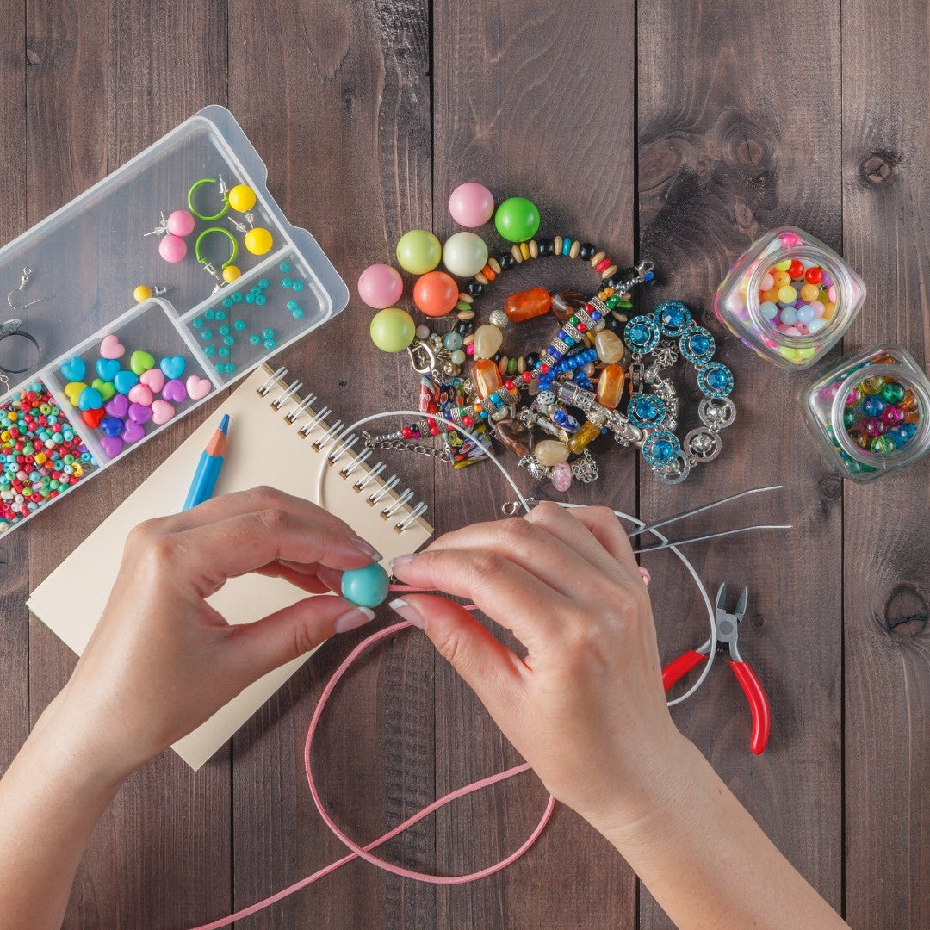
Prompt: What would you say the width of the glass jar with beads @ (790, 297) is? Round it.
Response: roughly 6cm

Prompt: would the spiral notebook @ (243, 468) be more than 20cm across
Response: nope

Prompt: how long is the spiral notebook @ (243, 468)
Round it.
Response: roughly 16cm

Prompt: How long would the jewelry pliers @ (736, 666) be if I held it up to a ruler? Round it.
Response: roughly 8cm

